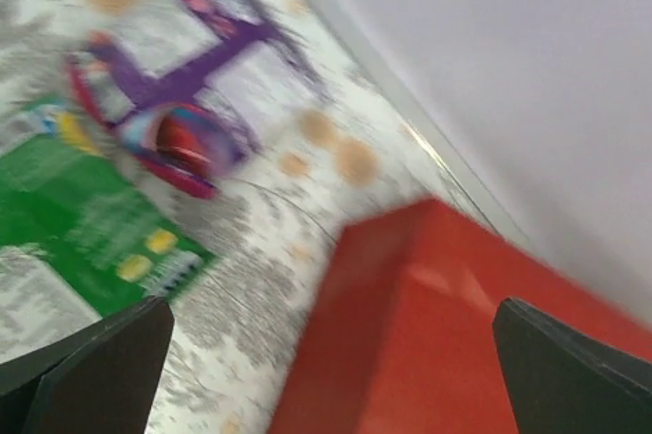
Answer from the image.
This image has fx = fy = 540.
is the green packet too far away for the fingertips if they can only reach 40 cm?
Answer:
No.
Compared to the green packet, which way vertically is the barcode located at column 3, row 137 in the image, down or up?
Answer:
Up.
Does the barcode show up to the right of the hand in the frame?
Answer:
No.
